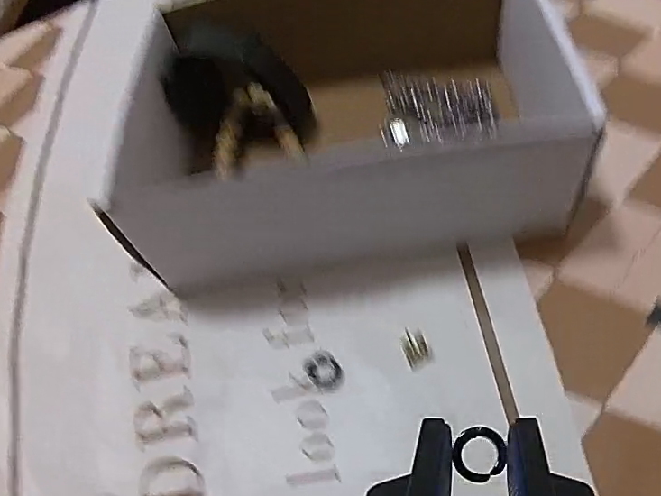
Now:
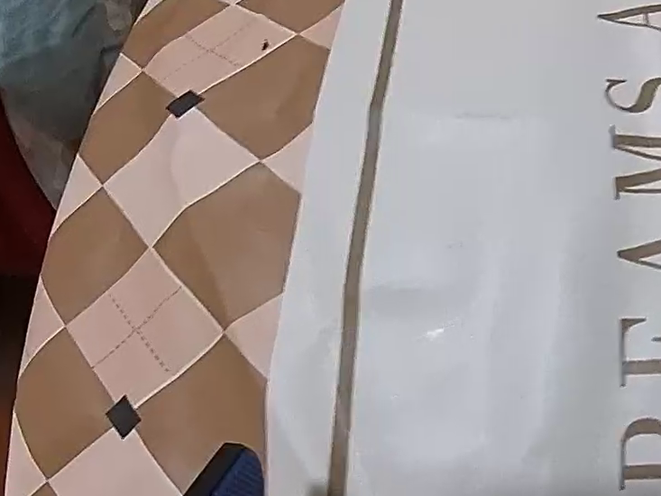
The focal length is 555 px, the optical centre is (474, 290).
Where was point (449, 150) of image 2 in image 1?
[56, 269]
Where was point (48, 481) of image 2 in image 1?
out of view
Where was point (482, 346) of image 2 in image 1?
[69, 379]
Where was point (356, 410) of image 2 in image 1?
[19, 428]
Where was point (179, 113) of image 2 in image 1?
out of view
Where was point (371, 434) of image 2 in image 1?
[25, 439]
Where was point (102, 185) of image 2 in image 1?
out of view
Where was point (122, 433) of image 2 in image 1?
out of view
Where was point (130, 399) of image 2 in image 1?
out of view
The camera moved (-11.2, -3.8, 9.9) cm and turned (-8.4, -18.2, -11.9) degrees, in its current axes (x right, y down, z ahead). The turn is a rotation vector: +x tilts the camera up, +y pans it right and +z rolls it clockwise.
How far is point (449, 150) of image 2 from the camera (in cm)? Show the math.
Match in image 1: (56, 269)
Lens distortion: too large to triangulate
Depth ≈ 16.2 cm
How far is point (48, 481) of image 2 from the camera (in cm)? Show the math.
Match in image 1: out of view, so can't triangulate
Depth ≈ 14.9 cm
